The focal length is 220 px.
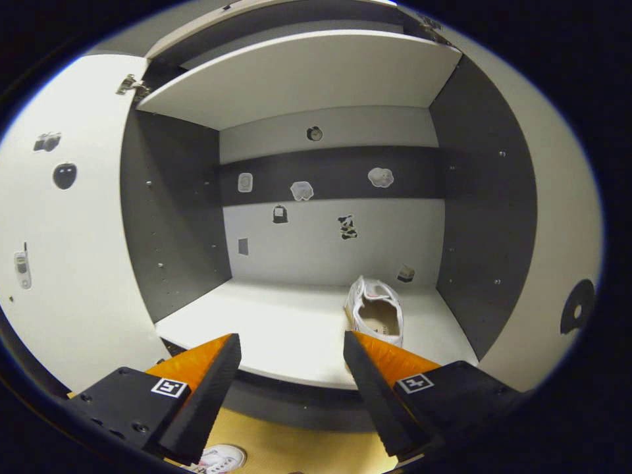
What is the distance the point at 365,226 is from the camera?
413 millimetres

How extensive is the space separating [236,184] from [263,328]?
353 mm

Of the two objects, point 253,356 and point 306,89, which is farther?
point 306,89

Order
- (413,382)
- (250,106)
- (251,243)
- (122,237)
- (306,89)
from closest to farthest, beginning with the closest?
(413,382) < (122,237) < (306,89) < (250,106) < (251,243)

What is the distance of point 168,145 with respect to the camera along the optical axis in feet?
0.92

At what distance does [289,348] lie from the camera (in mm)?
241

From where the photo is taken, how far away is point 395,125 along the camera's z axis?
1.149ft

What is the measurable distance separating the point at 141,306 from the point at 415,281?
20.47 inches

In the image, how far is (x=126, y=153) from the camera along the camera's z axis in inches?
7.58

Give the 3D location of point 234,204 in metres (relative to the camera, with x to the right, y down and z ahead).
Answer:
(-0.190, -0.088, 0.459)

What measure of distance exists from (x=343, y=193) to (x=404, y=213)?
12.9cm

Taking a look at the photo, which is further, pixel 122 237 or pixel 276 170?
pixel 276 170

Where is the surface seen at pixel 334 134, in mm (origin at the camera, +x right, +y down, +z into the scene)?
(45, -236, 382)

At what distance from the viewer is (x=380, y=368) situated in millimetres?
88

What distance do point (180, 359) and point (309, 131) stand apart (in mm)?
458

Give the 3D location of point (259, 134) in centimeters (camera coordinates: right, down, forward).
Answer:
(-12.0, -26.4, 40.9)

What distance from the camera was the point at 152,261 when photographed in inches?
10.43

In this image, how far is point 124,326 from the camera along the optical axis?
182 millimetres

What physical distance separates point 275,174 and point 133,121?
0.32 metres

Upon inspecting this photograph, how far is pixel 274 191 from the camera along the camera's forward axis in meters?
0.43

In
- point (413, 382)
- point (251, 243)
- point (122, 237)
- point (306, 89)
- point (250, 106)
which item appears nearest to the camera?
point (413, 382)

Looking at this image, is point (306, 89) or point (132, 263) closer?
point (132, 263)

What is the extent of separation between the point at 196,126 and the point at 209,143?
0.06 metres
